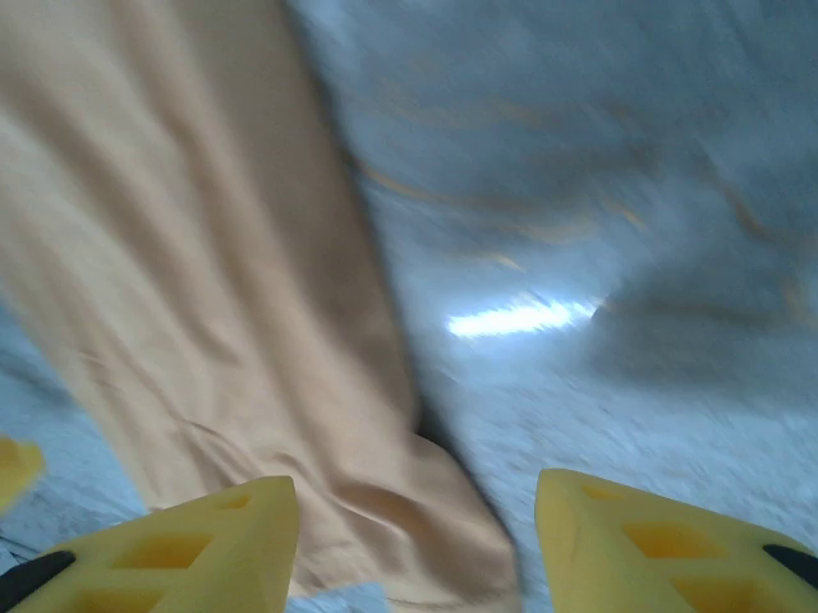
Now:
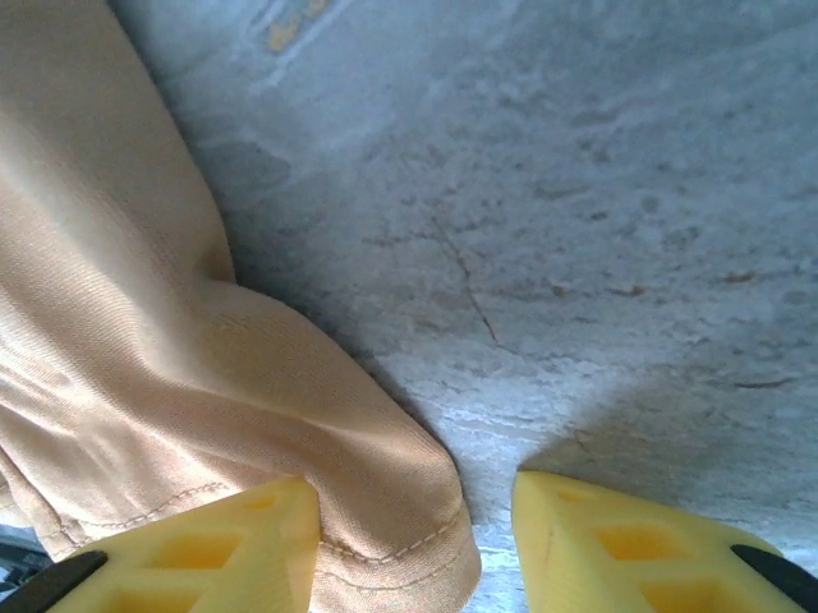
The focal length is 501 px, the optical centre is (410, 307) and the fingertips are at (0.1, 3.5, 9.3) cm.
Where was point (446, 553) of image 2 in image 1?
[498, 607]
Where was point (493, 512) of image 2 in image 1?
[540, 588]
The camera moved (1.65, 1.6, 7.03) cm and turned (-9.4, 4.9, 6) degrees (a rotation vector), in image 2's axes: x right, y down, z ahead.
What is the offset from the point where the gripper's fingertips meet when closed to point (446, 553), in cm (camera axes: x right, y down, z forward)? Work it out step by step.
Same point in image 1: (498, 607)
Lens distortion: small
With the camera's turn undone = (498, 607) rotated by (9.4, -4.9, -6) degrees = (473, 494)
Shift in y = 494 - 553 = -59 px
Pixels from centre = 494 - 307 = 187 px
Depth = (focal length * move down - pixels from centre * move ahead) / shift = (501 * 1.6 - 187 * 7.03) / (-59) = (801.6 - 1314.61) / (-59) = -513.01 / (-59) = 8.7 cm
Right of the camera = (x - centre x) * depth / focal length = (446 - 410) * 8.7 / 501 = 0.6 cm
Down from the camera = (y - centre y) * depth / focal length = (553 - 307) * 8.7 / 501 = 4.3 cm
From the fingertips = (right, down, depth) - fingertips = (0.6, 4.3, 8.7) - (0.1, 3.5, 9.3) = (0.5, 0.8, -0.6) cm
Between the fingers? yes
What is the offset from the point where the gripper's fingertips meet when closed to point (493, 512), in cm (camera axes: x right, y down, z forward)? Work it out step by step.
Same point in image 1: (540, 588)
Lens distortion: small
With the camera's turn undone = (540, 588) rotated by (9.4, -4.9, -6) degrees = (510, 473)
Shift in y = 473 - 512 = -39 px
Pixels from centre = 473 - 307 = 166 px
Depth = (focal length * move down - pixels from centre * move ahead) / shift = (501 * 1.6 - 166 * 7.03) / (-39) = (801.6 - 1166.98) / (-39) = -365.38 / (-39) = 9.4 cm
Right of the camera = (x - centre x) * depth / focal length = (493 - 410) * 9.4 / 501 = 1.6 cm
Down from the camera = (y - centre y) * depth / focal length = (512 - 307) * 9.4 / 501 = 3.8 cm
From the fingertips = (right, down, depth) - fingertips = (1.6, 3.8, 9.4) - (0.1, 3.5, 9.3) = (1.5, 0.3, 0.1) cm
Between the fingers? yes
